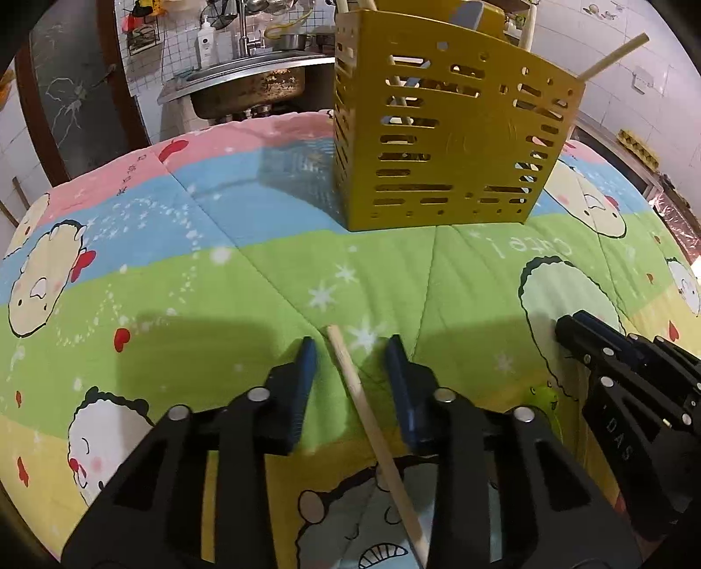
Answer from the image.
Operator: What's the camera's distance to the spot at pixel (559,283)?
Robot: From where the picture was taken, the spot at pixel (559,283) is about 14.5 centimeters away.
Operator: what's the real distance the spot at pixel (559,283) to the spot at pixel (412,121)
Robot: Measured in 3D, the distance from the spot at pixel (559,283) to the spot at pixel (412,121) is 14.2 centimeters.
Operator: Checking: how far is the spot at pixel (190,186) from the spot at pixel (355,175)?
Robot: Taking depth into account, the spot at pixel (190,186) and the spot at pixel (355,175) are 14.6 centimeters apart.
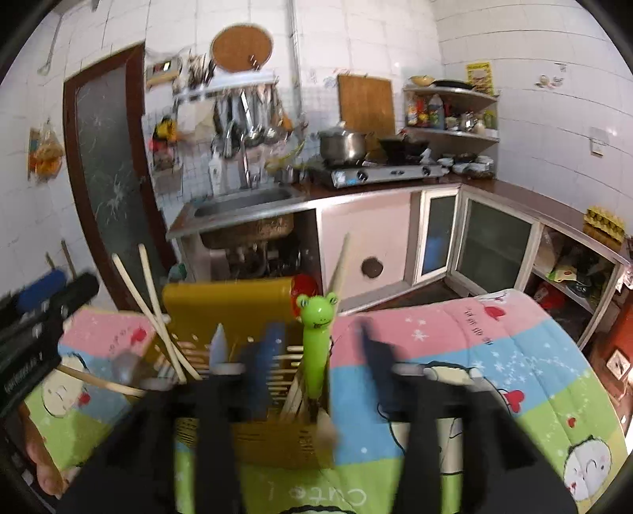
Operator: What's the camera's distance to the spot at pixel (241,131)?
Robot: From where the picture was taken, the spot at pixel (241,131) is about 113.8 centimeters away.
Operator: what's the real distance the spot at pixel (206,331) to the spot at pixel (429,90)
Robot: Measured in 3D, the distance from the spot at pixel (206,331) to the spot at pixel (429,90) is 190.3 centimeters.
Operator: Checking: how far is the spot at pixel (241,131) from the spot at pixel (467,242)?
Robot: Taking depth into account, the spot at pixel (241,131) and the spot at pixel (467,242) are 147.7 centimeters apart.
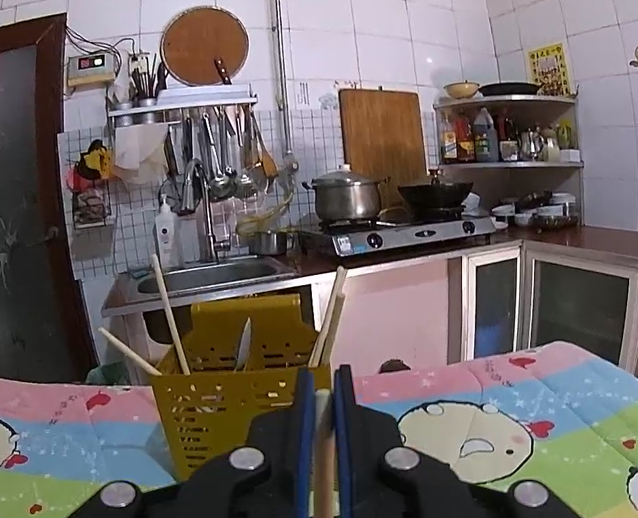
Operator: What's the camera's distance to the spot at pixel (109,170)?
Robot: From where the picture was taken, the spot at pixel (109,170) is about 135.2 centimeters away.
Operator: what's the real distance the spot at pixel (272,395) to the spot at pixel (359,94)
Robot: Measured in 3D, the distance from the spot at pixel (272,395) to the spot at pixel (359,94) is 175.5 centimeters.
Operator: Checking: how far is the spot at pixel (505,63) from the spot at pixel (567,102)?
Robot: Taking depth into account, the spot at pixel (505,63) and the spot at pixel (567,102) are 56.1 centimeters apart.
